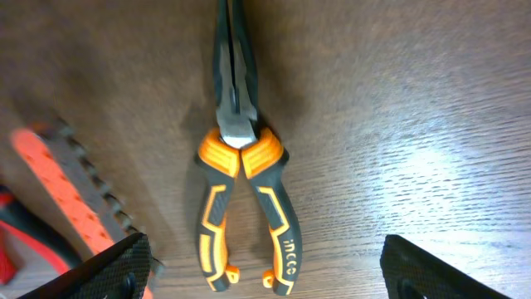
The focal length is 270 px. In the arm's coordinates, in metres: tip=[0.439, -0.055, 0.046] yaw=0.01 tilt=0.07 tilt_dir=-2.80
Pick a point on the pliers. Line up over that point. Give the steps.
Pliers: at (236, 141)
Going straight down, the gripper lands at: (268, 192)
Gap right in the picture: about -0.015 m
Gap up in the picture: about 0.024 m
Picture right, in the arm's axes = (cos(yaw), sin(yaw)) = (cos(0.01), sin(0.01)) = (1.000, 0.010)
Picture up, in the arm's axes = (-sin(yaw), cos(yaw)) = (-0.010, 1.000)
Move = gap right * picture right + gap up * picture up = -0.015 * (1.000, 0.010) + 0.024 * (-0.010, 1.000) = (-0.015, 0.024) m
Goal = tip + move = (0.439, -0.055) + (-0.015, 0.024) = (0.424, -0.031) m
Distance to move = sqrt((-0.015)^2 + 0.024^2) = 0.028 m
Lined up before moving (within 0.02 m)? 0.028 >= 0.02, so no
